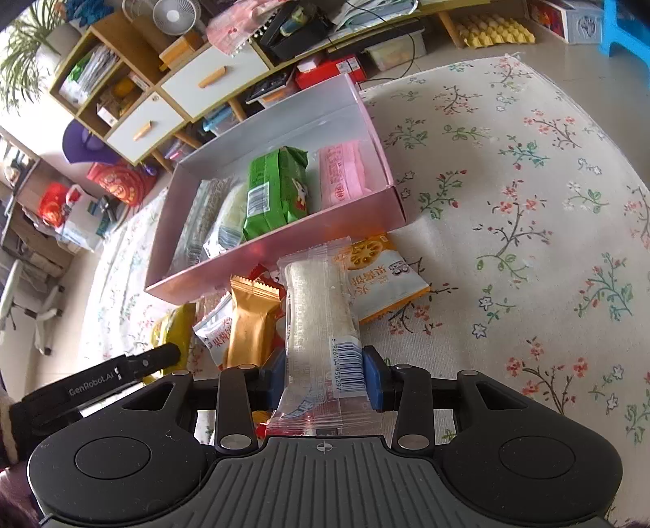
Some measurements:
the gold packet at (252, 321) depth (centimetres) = 19.0
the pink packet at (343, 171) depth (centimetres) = 22.9
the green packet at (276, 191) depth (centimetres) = 22.4
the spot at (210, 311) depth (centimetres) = 23.9
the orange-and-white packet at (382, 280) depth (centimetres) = 18.5
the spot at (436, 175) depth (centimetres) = 22.0
